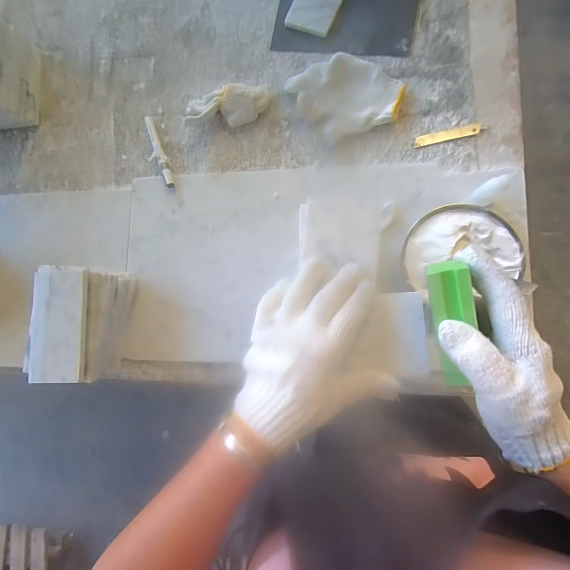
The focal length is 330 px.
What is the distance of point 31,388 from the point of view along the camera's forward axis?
4.163 feet

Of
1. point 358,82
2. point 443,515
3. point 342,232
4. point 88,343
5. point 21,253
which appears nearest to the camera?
point 443,515

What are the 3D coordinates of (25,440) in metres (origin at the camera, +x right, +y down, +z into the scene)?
(-0.999, 0.598, 1.277)

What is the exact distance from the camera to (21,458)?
4.138ft

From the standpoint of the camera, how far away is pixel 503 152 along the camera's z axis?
493mm

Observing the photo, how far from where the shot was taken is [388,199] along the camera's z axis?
48.6 centimetres

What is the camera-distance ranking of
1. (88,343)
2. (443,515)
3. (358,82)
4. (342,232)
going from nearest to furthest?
(443,515) → (342,232) → (88,343) → (358,82)

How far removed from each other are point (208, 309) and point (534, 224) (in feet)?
4.38

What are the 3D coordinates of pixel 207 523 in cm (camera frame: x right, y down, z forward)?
(-6.4, 19.9, 27.7)

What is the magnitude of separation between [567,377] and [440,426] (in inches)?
52.47

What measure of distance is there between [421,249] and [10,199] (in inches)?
27.04

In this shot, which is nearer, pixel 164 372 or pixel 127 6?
pixel 164 372

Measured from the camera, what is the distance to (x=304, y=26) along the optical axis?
0.54 m

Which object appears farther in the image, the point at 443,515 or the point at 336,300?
the point at 336,300

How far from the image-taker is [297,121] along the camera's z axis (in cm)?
54.1

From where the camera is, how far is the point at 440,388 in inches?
11.68

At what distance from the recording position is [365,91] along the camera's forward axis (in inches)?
19.97

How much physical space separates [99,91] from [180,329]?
1.496ft

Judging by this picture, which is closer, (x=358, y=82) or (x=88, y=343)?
(x=88, y=343)

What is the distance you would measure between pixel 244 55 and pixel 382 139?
27.8cm

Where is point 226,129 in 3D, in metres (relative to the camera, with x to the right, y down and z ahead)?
(-0.098, -0.260, 0.555)

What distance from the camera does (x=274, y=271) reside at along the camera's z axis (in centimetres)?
52.5

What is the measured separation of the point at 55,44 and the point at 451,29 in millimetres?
694
